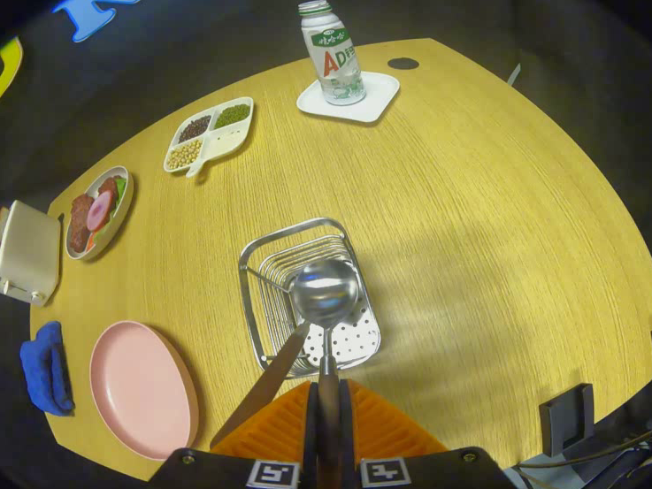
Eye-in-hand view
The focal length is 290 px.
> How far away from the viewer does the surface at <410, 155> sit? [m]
0.312 m
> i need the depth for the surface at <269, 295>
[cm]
23.8 cm
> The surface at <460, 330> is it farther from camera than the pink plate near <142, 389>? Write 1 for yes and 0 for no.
0
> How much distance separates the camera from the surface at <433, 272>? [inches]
9.7 in
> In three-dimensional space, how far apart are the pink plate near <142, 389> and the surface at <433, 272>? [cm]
36.2 cm
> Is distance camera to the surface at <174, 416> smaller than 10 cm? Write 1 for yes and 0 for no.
0
